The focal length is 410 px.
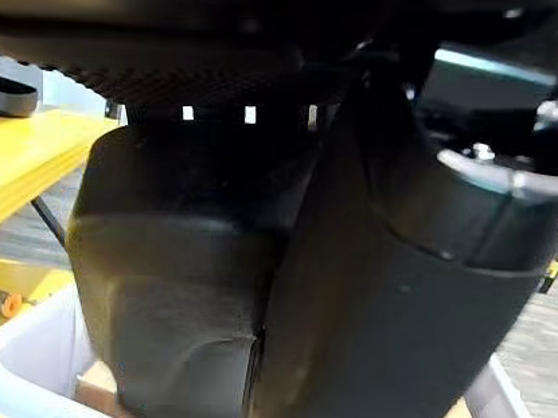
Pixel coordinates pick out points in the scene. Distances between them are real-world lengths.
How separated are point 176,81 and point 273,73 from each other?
0.073ft

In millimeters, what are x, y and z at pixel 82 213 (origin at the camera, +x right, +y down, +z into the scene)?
(-45, 1, 90)

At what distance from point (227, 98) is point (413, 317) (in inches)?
2.13

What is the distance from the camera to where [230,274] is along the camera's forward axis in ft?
0.288

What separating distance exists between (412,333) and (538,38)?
47 millimetres

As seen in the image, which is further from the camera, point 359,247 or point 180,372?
point 180,372

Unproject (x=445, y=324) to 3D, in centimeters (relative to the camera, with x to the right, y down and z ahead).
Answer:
(2.5, 1.8, 6.5)

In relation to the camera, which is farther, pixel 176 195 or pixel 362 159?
pixel 176 195

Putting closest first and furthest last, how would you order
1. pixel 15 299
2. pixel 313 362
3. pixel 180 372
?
1. pixel 313 362
2. pixel 180 372
3. pixel 15 299

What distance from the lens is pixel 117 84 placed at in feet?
0.243

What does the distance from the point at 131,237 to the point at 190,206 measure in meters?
0.015

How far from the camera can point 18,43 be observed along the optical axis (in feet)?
0.184

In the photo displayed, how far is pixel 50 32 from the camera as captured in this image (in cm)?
5.4

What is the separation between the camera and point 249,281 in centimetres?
8.9

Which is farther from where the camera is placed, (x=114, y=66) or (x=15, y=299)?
(x=15, y=299)

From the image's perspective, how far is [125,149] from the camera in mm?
96

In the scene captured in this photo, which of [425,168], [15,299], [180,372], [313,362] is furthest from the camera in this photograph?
[15,299]

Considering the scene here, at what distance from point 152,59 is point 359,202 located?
0.126 feet

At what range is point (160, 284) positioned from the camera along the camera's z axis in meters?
0.092

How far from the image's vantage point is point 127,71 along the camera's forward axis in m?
0.068

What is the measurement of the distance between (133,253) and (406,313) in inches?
2.24

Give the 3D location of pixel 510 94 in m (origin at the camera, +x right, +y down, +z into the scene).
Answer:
(0.033, -0.017, 0.060)

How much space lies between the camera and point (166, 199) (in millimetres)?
85
